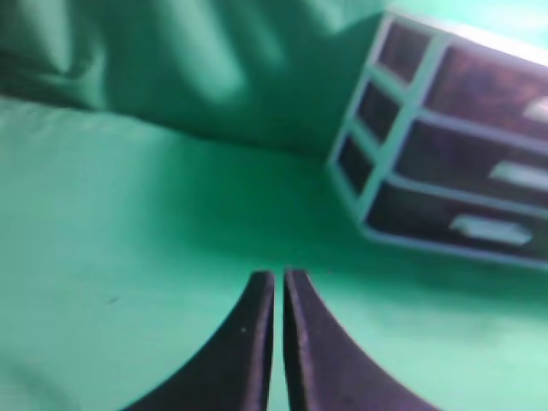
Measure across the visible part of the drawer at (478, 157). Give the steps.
Physical size ~ 7.5 cm
Edges: (470, 191), (483, 139)
Apparent size = sqrt((483 - 470)**2 + (191 - 139)**2) = 54 px
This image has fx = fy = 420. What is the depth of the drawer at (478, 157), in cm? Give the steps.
Depth = focal length * physical size / apparent size = 420 * 7.5 / 54 = 58.3 cm
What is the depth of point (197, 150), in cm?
66.8
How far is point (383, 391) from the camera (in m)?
0.07
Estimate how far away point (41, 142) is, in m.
0.55
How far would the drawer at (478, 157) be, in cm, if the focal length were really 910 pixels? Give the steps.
Depth = focal length * physical size / apparent size = 910 * 7.5 / 54 = 126.4 cm
